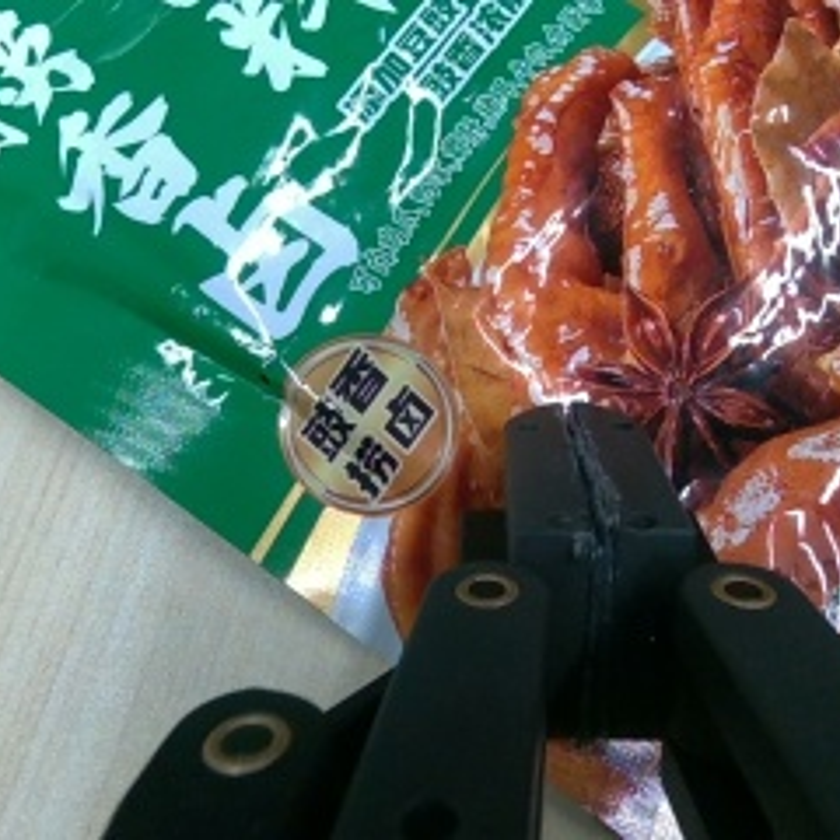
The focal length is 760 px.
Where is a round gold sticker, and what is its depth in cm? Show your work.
Position in the image: (365, 425)
Endpoints: (281, 425), (456, 425)
Size in pixels = 456 - 281 = 175 px
Physical size ≈ 2.5 cm
Distance from the camera = focal length · physical size / size in pixels = 760 · 2.5 / 175 = 10.9 cm
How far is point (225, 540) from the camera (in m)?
0.114
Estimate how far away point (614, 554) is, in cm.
7.6
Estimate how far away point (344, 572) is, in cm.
10.5
